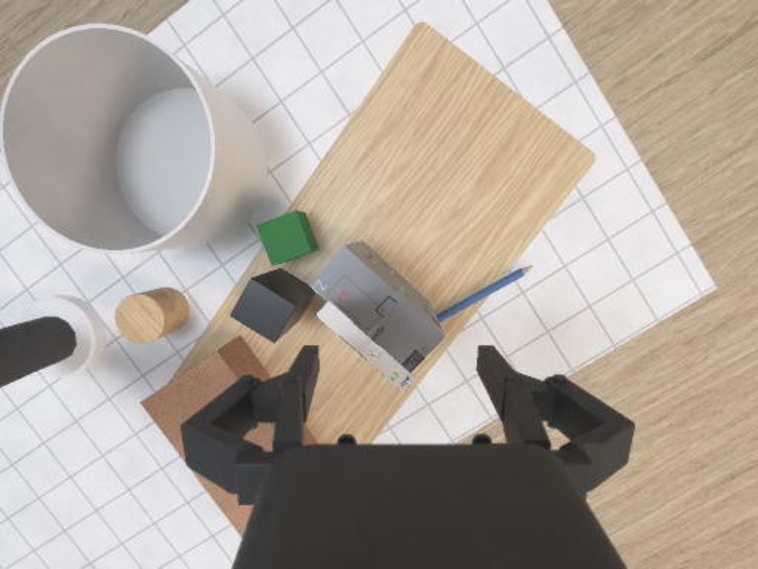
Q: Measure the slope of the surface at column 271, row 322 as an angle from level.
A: 0 degrees
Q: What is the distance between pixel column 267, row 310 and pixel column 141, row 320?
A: 14.8 cm
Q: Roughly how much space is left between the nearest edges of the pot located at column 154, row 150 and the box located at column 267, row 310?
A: 5.7 cm
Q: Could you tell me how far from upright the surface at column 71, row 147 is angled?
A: 1 degree
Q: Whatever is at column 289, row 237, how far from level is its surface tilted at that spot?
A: 0 degrees
